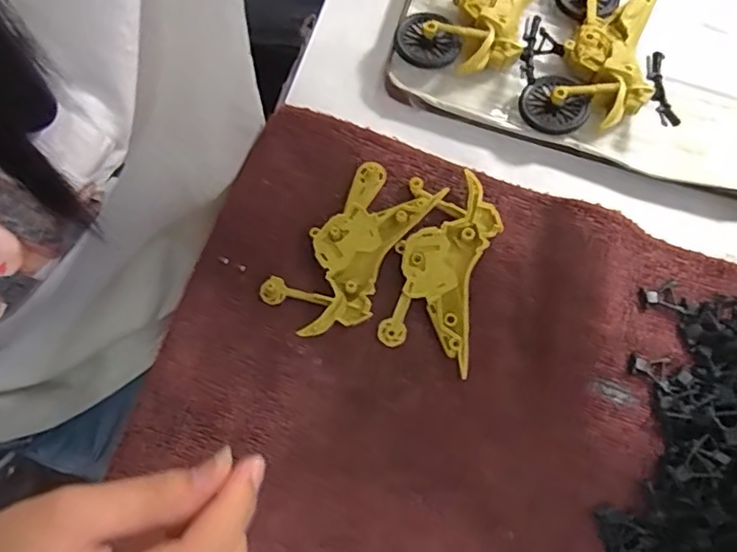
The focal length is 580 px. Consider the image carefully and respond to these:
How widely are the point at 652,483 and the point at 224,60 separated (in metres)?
0.283

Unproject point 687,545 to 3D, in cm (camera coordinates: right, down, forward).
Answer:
(14.7, 12.4, 26.9)

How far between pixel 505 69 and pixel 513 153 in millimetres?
48

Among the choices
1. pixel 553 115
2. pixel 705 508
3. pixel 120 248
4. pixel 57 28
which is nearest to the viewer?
pixel 57 28

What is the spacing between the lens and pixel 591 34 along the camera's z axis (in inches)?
13.15

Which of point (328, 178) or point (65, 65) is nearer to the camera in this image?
point (65, 65)

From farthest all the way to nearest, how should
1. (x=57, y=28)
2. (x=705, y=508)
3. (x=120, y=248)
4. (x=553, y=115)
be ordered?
(x=120, y=248), (x=553, y=115), (x=705, y=508), (x=57, y=28)

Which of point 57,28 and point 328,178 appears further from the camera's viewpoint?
point 328,178

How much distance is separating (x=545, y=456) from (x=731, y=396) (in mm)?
97

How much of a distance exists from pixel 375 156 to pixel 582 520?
215 millimetres

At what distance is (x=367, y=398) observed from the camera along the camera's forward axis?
296 millimetres

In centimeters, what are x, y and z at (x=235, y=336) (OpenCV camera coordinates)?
(-6.9, 3.1, 30.1)

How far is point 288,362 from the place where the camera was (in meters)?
0.300

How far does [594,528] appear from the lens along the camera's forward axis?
279mm

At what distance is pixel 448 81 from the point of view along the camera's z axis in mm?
343

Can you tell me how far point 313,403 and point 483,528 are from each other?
0.102 m

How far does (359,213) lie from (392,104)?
0.251 feet

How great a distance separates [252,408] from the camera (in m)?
0.293

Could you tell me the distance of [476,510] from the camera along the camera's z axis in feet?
0.922

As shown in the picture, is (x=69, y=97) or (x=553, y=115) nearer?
(x=69, y=97)

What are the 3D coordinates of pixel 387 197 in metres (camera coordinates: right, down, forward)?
(0.011, -0.044, 0.325)

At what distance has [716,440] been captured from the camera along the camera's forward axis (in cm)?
28.4

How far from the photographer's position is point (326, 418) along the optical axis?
29.3 centimetres
